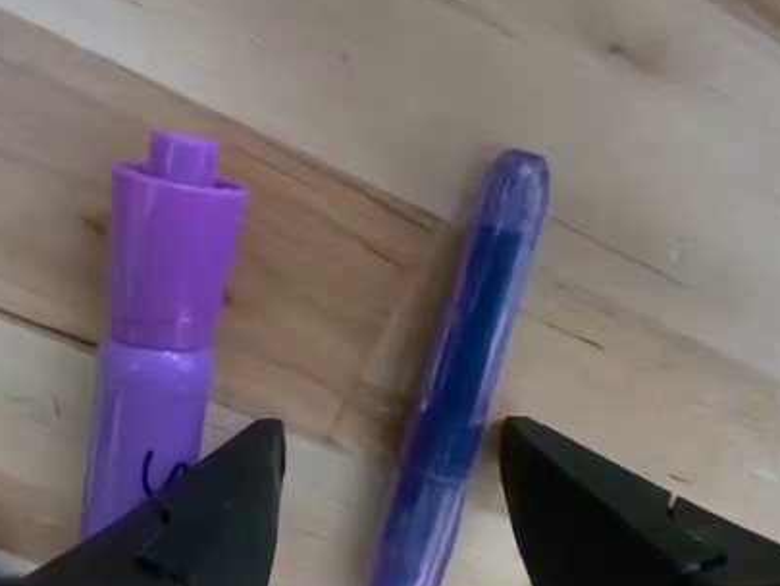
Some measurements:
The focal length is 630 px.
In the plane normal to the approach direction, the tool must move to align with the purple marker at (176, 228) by 31 millimetres left and 41 millimetres up.
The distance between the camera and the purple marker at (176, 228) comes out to 80 millimetres.
